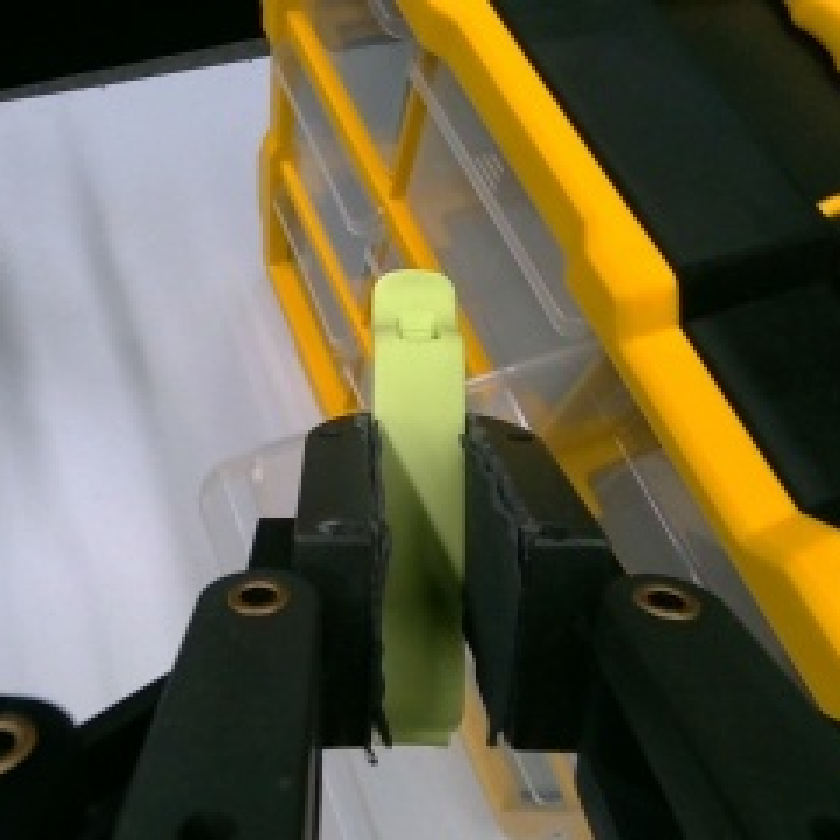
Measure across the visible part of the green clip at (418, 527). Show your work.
True size ≈ 5.5 cm
Endpoints: (418, 271), (418, 743)
Size in the image = 743 − 271 = 472 px
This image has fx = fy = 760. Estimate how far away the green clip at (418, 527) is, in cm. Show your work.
Depth = focal length × true size / size in the image = 760 × 5.5 / 472 = 8.9 cm
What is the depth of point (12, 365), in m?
0.50
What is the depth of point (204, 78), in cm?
63.4
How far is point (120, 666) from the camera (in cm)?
42.8
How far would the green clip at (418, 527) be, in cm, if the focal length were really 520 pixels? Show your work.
Depth = focal length × true size / size in the image = 520 × 5.5 / 472 = 6.1 cm
